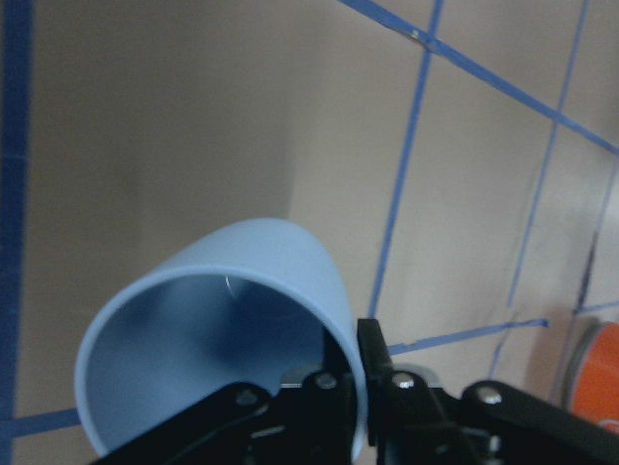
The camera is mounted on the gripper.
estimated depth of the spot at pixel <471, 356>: 0.40 metres
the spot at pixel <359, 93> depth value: 0.26 metres
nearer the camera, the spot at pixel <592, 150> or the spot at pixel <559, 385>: The spot at pixel <592, 150>
